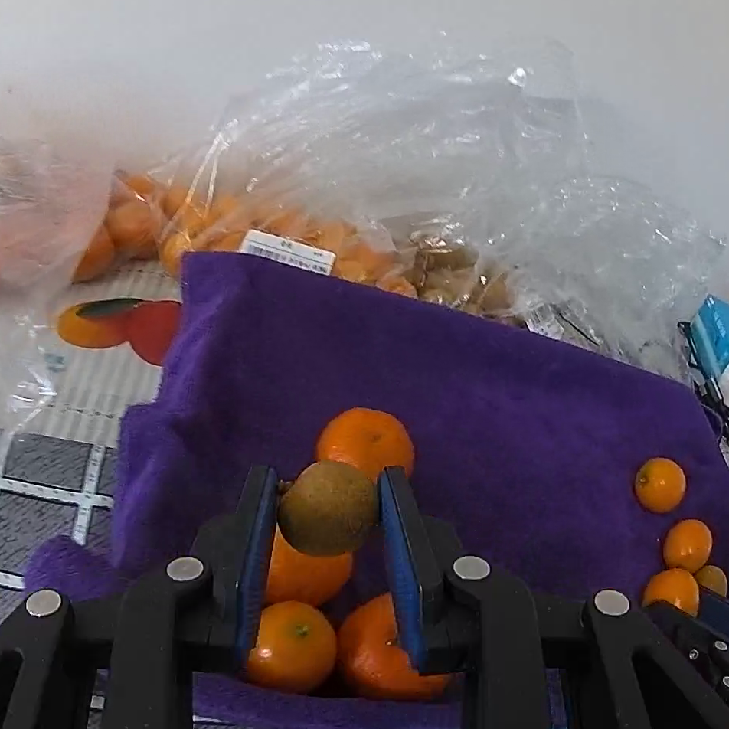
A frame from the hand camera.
versus the purple towel at (x=534, y=434), is the brownish-green round fruit at (x=331, y=506) farther or closer in camera depth? closer
In the camera view, which way is the brownish-green round fruit at (x=331, y=506) from the purple towel at (x=534, y=434): left or right? left
Is the brownish-green round fruit at (x=331, y=506) slimmer than 0.01 m? Reply YES or NO. NO
